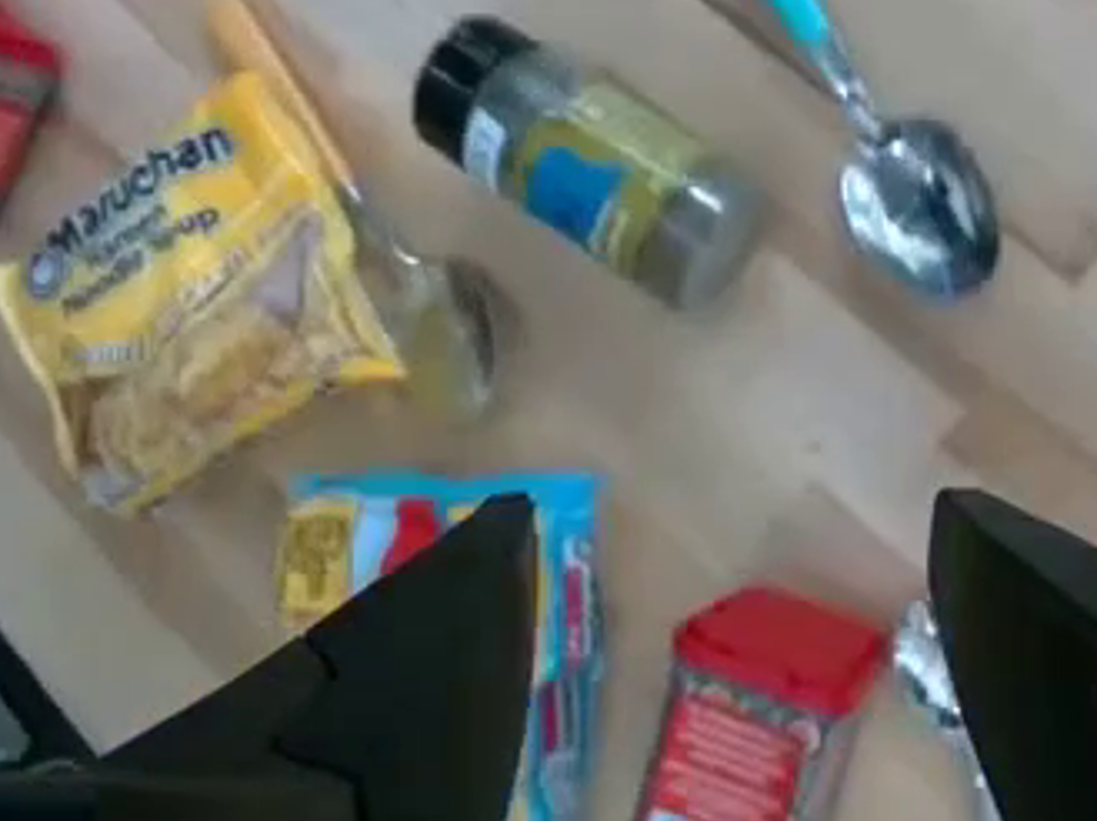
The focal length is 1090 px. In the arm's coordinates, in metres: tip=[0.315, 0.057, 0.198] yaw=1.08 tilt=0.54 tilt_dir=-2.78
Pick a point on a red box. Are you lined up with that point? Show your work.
Red box: at (728, 742)
Spot straight below the gripper: (1008, 429)
Offset right in the image ≈ -0.055 m
Offset up in the image ≈ -0.073 m
Image right, in the arm's axes = (cos(yaw), sin(yaw)) = (cos(1.08), sin(1.08)) = (0.471, 0.882)
Image up, in the arm's axes = (-sin(yaw), cos(yaw)) = (-0.882, 0.471)
Move = offset right × image right + offset up × image up = -0.055 × (0.471, 0.882) + (-0.073) × (-0.882, 0.471) = (0.038, -0.083) m
New position = tip + move = (0.315, 0.057) + (0.038, -0.083) = (0.353, -0.026) m
Distance to move = √(0.038² + (-0.083)²) = 0.091 m
Lined up (within 0.02 m)? 0.091 ≥ 0.02, so no
